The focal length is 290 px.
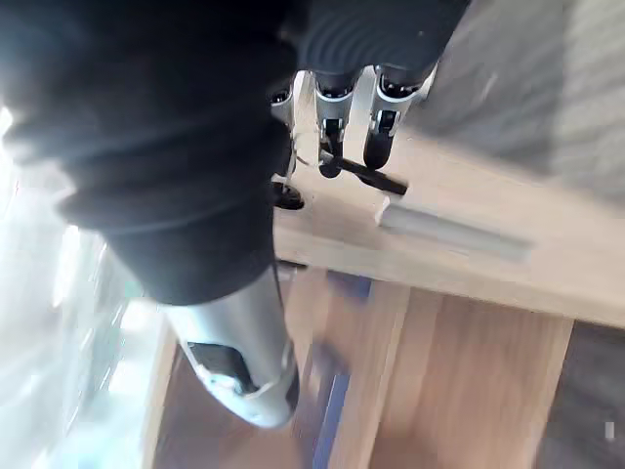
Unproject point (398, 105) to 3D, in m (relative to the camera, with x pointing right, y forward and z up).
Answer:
(0.046, 0.141, 0.066)

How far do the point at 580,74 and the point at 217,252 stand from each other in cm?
114.1

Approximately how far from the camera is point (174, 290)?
0.205 ft

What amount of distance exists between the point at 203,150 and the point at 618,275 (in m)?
0.399

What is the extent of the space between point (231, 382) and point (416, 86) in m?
0.145

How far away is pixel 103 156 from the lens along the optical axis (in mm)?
43

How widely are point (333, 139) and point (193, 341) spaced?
0.125m

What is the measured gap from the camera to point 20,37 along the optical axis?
34 mm

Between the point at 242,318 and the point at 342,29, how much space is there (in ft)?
0.273

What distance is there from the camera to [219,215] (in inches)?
2.17

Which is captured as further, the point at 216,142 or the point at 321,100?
the point at 321,100

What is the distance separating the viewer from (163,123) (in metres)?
0.040

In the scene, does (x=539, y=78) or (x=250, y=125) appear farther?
(x=539, y=78)

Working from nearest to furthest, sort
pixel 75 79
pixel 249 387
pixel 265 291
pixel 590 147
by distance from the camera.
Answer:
1. pixel 75 79
2. pixel 265 291
3. pixel 249 387
4. pixel 590 147

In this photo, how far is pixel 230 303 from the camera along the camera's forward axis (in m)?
0.094

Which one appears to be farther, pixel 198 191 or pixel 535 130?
pixel 535 130

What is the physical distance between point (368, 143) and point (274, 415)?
0.145 meters

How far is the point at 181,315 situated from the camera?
9.4 cm

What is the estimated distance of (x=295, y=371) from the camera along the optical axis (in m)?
0.140

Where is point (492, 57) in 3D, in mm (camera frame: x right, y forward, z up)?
(716, 1111, 707)

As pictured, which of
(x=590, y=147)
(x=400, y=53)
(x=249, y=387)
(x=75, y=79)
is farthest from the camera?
(x=590, y=147)

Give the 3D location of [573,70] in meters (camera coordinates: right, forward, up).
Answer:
(0.746, 0.799, 0.478)

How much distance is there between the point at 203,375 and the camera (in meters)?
0.114
